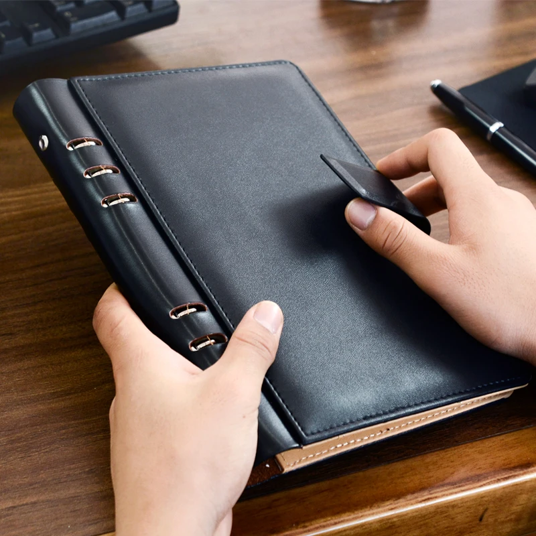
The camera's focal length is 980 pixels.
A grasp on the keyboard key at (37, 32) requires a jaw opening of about 0.5 inches.
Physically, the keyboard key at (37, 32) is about 0.8 inches in length.
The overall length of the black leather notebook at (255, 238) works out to 8.6 inches.
